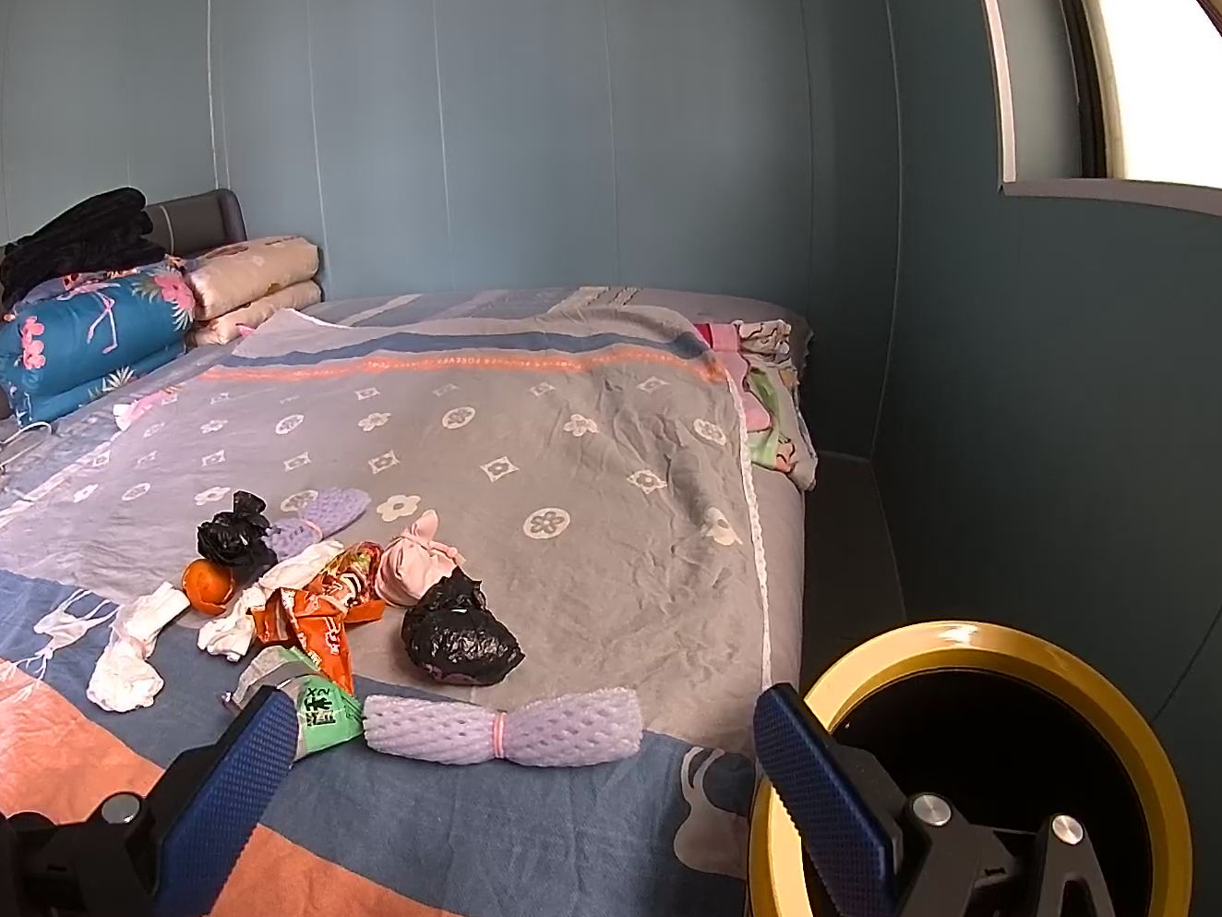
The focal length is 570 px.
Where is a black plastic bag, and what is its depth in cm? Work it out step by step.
Position in the image: (455, 637)
Edge pixels: (426, 593), (486, 684)
Size in the image = sqrt((486 - 426)**2 + (684 - 593)**2) = 109 px
True size ~ 7.1 cm
Distance from the camera = focal length * true size / size in the image = 570 * 7.1 / 109 = 37.1 cm
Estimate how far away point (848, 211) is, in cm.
125.2
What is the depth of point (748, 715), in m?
0.319
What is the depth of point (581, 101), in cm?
138.9
